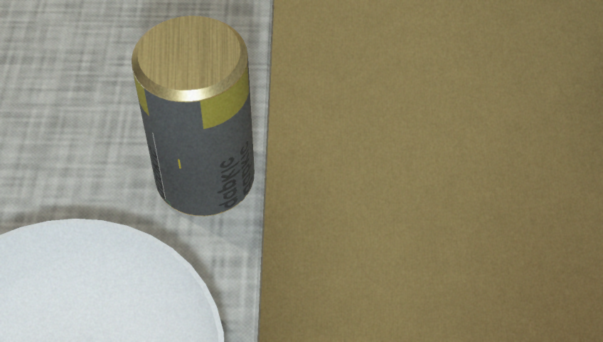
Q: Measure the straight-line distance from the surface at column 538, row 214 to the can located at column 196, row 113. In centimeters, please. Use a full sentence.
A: The distance separating the surface at column 538, row 214 and the can located at column 196, row 113 is roughly 115.4 cm.
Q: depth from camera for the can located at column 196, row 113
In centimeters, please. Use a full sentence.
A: Looking through the camera, the can located at column 196, row 113 is about 52.1 cm away.
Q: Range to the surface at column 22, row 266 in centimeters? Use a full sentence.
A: From the lens, the surface at column 22, row 266 is about 55.3 cm away.
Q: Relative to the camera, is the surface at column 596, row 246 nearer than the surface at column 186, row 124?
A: Nope
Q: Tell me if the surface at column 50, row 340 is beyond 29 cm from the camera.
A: Yep
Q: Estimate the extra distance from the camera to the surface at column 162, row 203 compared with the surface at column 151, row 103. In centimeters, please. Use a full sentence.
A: Subtracting the depth of the surface at column 151, row 103 from that of the surface at column 162, row 203 gives 9.0 cm.
